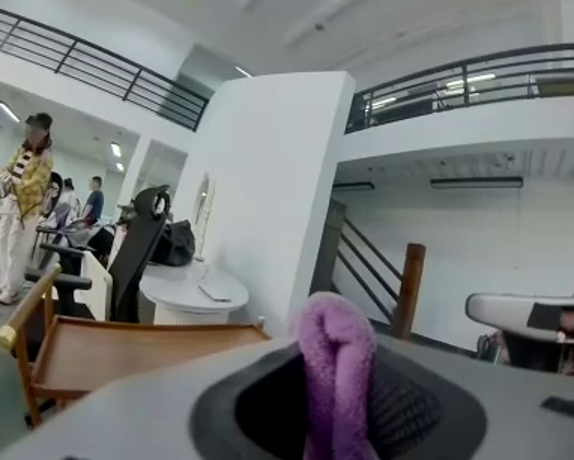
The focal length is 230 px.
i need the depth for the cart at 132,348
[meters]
0.443 meters.

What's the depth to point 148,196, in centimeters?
95.8 centimeters.

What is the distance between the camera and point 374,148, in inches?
95.2 inches.

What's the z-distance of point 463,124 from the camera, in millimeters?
1635 millimeters.

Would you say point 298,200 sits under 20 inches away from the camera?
No.

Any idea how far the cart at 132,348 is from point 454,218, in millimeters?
3306 millimeters.

